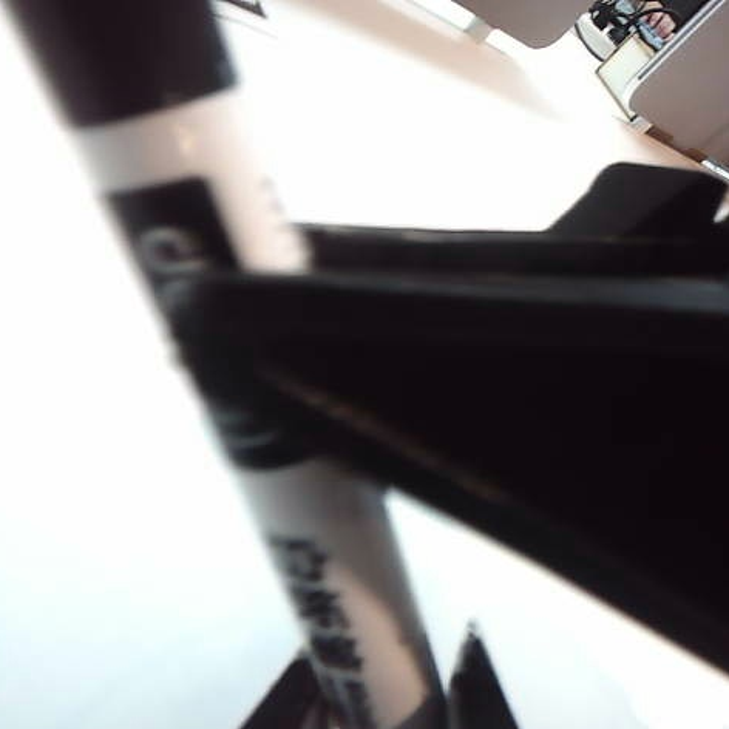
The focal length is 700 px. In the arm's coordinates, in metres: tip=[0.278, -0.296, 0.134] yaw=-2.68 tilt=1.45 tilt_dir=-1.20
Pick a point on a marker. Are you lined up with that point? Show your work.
Marker: pixel (136, 70)
Where the gripper would land if lowered vertically: (395, 653)
Error right in the image ≈ -0.057 m
Error up in the image ≈ 0.002 m
Image right, in the arm's axes = (cos(yaw), sin(yaw)) = (cos(-2.68), sin(-2.68)) = (-0.895, -0.445)
Image up, in the arm's axes = (-sin(yaw), cos(yaw)) = (0.445, -0.895)
Move = error right × image right + error up × image up = -0.057 × (-0.895, -0.445) + 0.002 × (0.445, -0.895) = (0.052, 0.024) m
Target = tip + move = (0.278, -0.296) + (0.052, 0.024) = (0.330, -0.272) m
Length of the move = √(0.052² + 0.024²) = 0.057 m
Lined up (within 0.02 m)? 0.057 ≥ 0.02, so no
